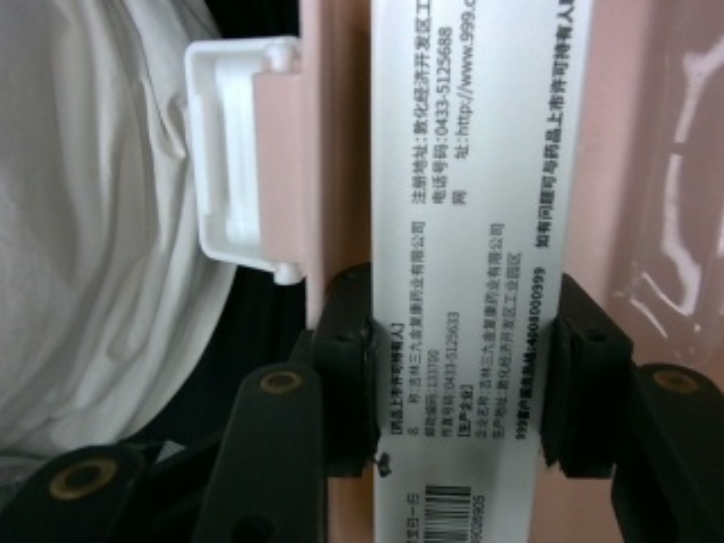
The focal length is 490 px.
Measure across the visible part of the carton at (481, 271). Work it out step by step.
Actual size ~ 2.7 cm
Opposite edges: (372, 271), (559, 271)
Size in the image = 559 - 372 = 187 px
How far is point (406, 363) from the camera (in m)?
0.08
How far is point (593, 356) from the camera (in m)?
0.07
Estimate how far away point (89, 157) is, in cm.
22.0
